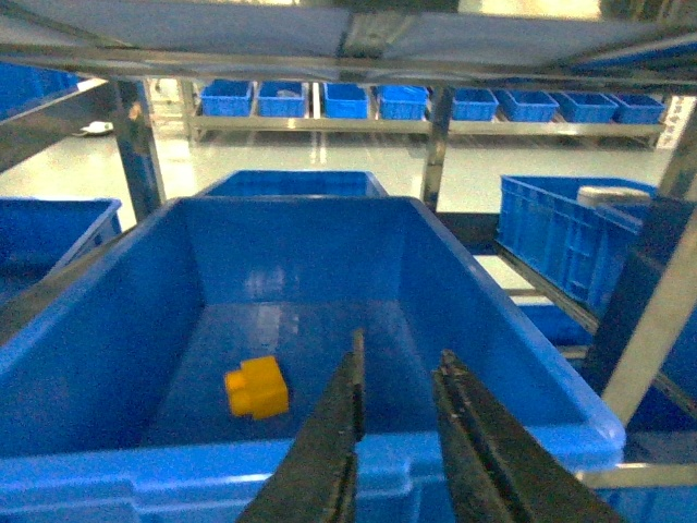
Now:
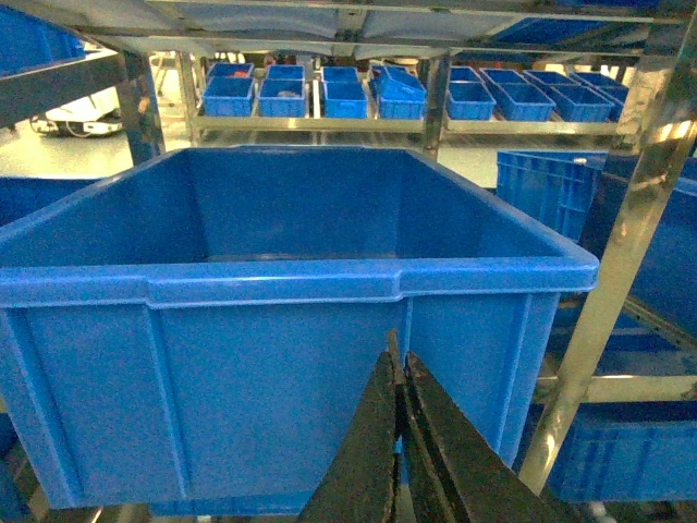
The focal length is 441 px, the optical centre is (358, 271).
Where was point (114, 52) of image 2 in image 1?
[108, 81]
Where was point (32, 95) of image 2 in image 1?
[22, 140]
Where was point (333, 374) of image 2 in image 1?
out of view
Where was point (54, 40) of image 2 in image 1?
[45, 74]
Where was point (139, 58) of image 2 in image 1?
[133, 86]
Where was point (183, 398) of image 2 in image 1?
out of view
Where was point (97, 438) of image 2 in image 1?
out of view
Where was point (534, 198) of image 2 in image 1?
[539, 233]
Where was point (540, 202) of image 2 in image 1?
[546, 238]
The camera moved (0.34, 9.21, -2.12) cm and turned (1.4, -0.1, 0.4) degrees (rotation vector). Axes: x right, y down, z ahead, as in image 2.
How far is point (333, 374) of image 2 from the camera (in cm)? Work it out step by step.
Match in image 1: out of view, so can't triangulate
Depth by eye: about 25.0 cm
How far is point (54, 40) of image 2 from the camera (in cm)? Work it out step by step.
Match in image 1: (45, 74)
Lens distortion: small
Without the rotation = (45, 74) rotated by (-1.4, 0.1, -0.4) degrees = (48, 89)
Shift in y = 89 - 40 = 49 px
Pixels from centre = 89 - 271 = -182 px
Depth = (focal length * move down - pixels from centre * move ahead) / shift = (441 * 9.21 - (-182) * (-2.12)) / 49 = (4061.61 - 385.84) / 49 = 3675.77 / 49 = 75.0 cm
